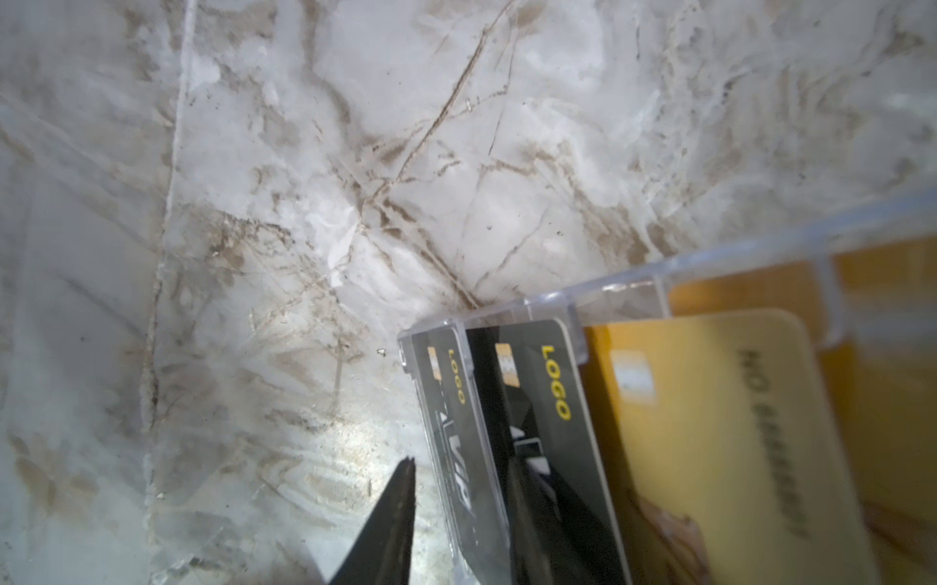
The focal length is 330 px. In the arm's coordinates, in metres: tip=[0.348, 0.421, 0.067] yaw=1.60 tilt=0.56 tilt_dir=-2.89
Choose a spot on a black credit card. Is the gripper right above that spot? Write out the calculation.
Black credit card: pixel (447, 419)
Spot straight below the gripper: (463, 463)
Gap right in the image ≈ -0.007 m
Gap up in the image ≈ 0.010 m
Image right, in the arm's axes = (cos(yaw), sin(yaw)) = (cos(1.60), sin(1.60)) = (-0.029, 1.000)
Image up, in the arm's axes = (-sin(yaw), cos(yaw)) = (-1.000, -0.029)
Move = gap right × image right + gap up × image up = -0.007 × (-0.029, 1.000) + 0.010 × (-1.000, -0.029) = (-0.010, -0.007) m
New position = tip + move = (0.348, 0.421) + (-0.010, -0.007) = (0.338, 0.414) m
Distance to move = √((-0.010)² + (-0.007)²) = 0.012 m
Lined up (within 0.02 m)? 0.012 < 0.02, so yes
